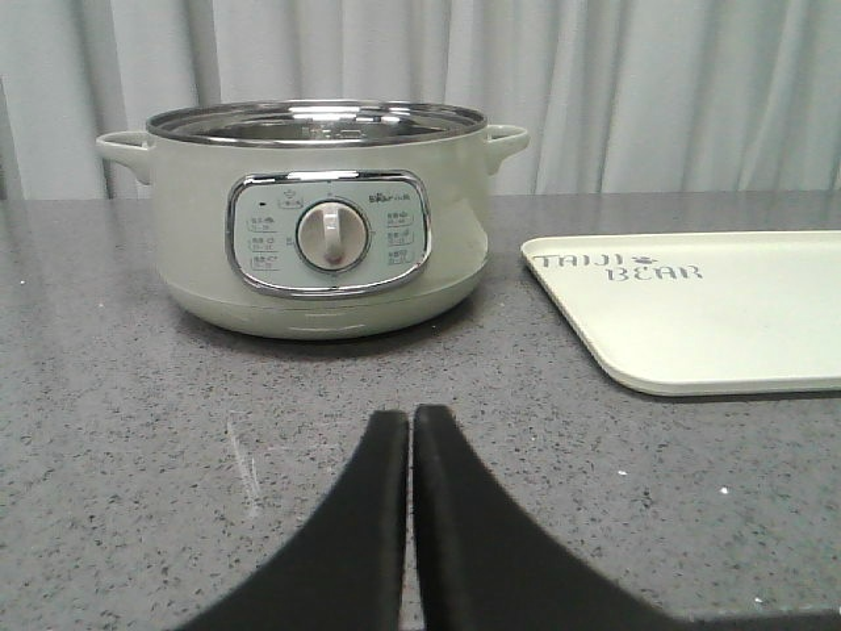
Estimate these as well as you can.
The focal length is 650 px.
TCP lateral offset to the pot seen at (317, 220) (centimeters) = left 4.6
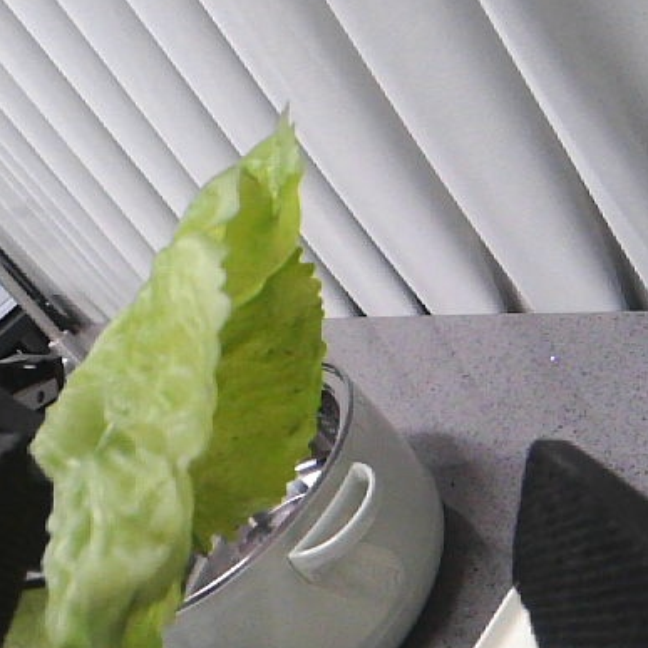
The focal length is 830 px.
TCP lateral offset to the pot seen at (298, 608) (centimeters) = right 1.4
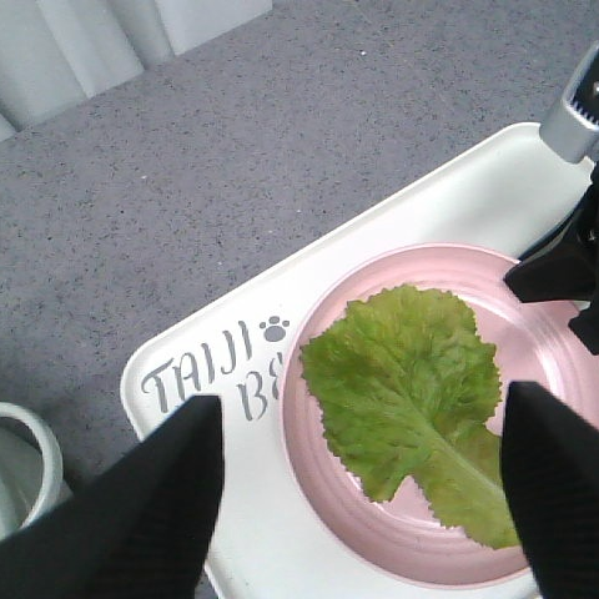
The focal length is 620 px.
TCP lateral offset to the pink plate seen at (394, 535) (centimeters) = right 2.4
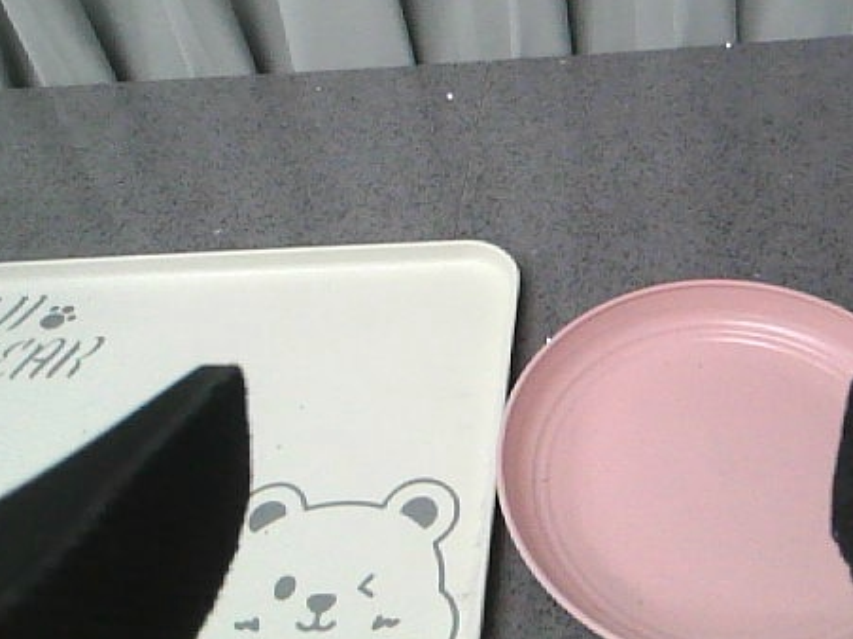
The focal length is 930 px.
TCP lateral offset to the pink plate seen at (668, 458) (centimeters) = right 5.6
